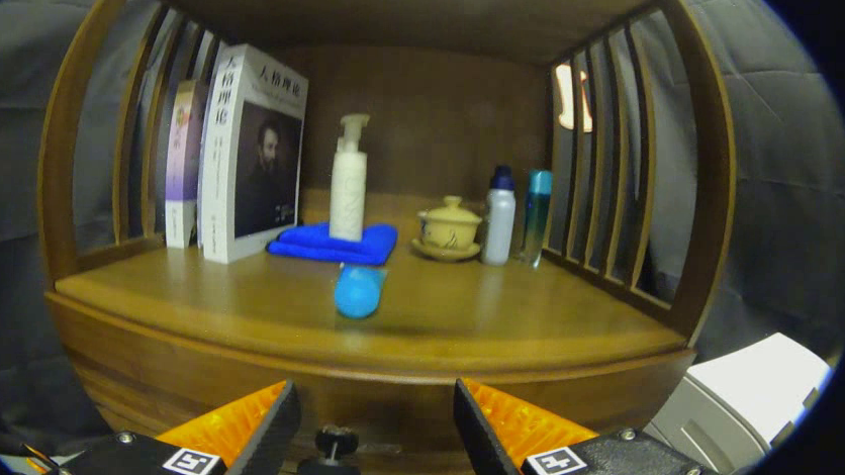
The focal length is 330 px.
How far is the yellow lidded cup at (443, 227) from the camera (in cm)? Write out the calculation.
True size ~ 7.1 cm
Edge pixels: (419, 225), (477, 231)
Size in pixels = sqrt((477 - 419)**2 + (231 - 225)**2) = 58 px
Distance from the camera = focal length * true size / size in pixels = 330 * 7.1 / 58 = 40.4 cm
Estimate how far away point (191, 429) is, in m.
0.088
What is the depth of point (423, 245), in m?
0.402
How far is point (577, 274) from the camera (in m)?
0.349
